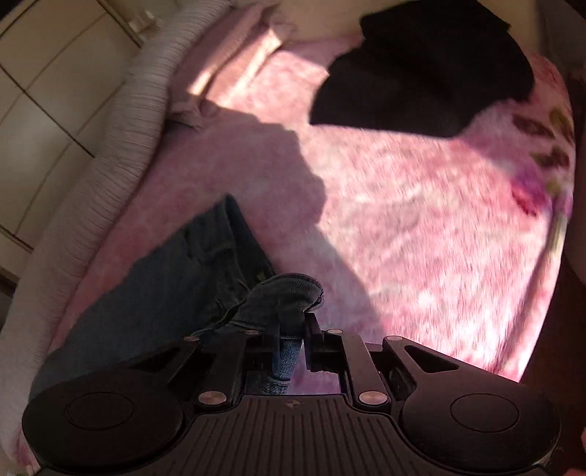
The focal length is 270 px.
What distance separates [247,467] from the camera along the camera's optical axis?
38 millimetres

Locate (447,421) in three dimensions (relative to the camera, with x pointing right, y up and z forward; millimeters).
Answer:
(33, -36, 45)

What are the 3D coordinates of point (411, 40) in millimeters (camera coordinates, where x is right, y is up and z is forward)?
(155, 289, 253)

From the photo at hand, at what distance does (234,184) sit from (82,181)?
2.015ft

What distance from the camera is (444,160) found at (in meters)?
0.24

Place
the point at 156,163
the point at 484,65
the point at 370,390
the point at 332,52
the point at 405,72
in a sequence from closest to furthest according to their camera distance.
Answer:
the point at 370,390, the point at 484,65, the point at 405,72, the point at 332,52, the point at 156,163

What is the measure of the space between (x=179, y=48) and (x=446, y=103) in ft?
2.01

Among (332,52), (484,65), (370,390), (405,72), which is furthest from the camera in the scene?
(332,52)

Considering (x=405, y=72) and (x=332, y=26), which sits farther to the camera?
(x=332, y=26)

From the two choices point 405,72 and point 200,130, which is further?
point 200,130

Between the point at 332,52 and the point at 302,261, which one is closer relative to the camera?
the point at 302,261

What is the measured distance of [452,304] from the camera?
192 millimetres

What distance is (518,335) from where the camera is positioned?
0.15 m

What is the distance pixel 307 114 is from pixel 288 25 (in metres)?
0.40

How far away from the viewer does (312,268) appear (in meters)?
0.28

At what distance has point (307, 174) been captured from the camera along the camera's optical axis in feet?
1.13

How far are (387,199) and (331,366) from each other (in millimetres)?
215

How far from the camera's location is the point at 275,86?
50.7cm

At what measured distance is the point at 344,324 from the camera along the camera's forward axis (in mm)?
230

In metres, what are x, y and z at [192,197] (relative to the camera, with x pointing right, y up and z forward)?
(-0.178, 0.105, 0.445)

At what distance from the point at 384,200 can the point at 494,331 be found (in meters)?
0.17

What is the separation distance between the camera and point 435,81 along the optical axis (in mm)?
238

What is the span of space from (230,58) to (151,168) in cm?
34.9
